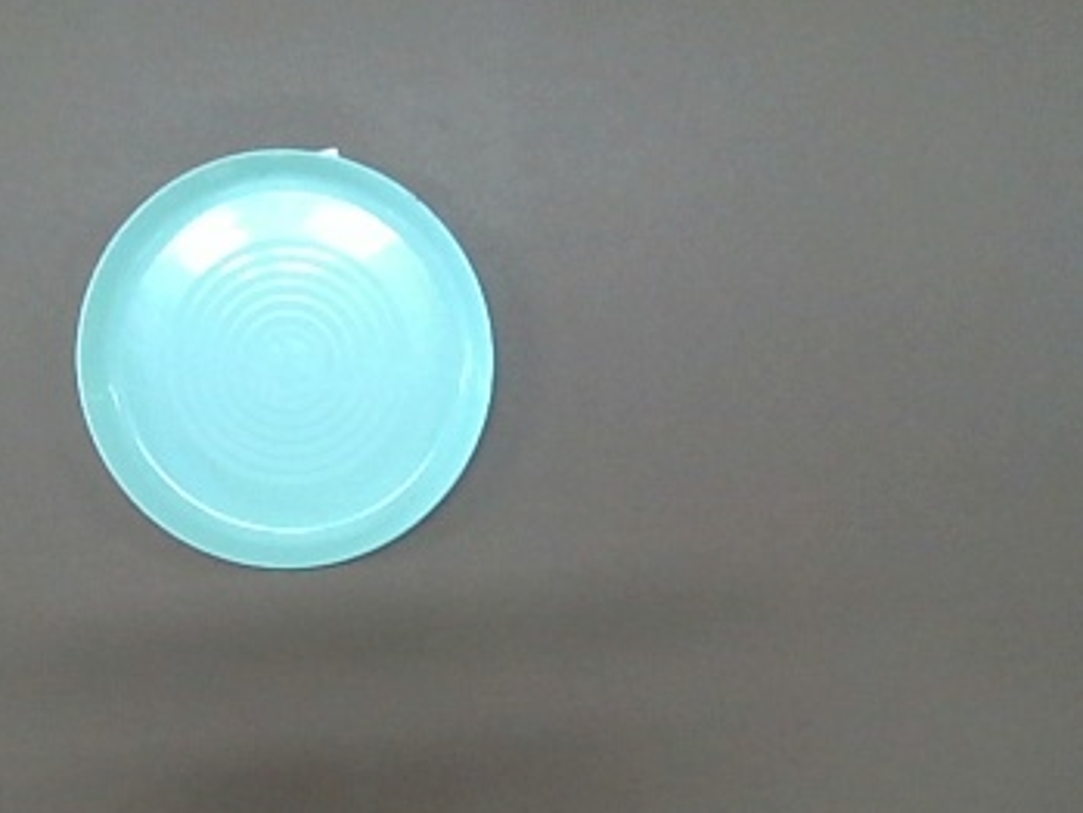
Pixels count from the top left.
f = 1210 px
[INFO] true width of the green plate: 0.186 m
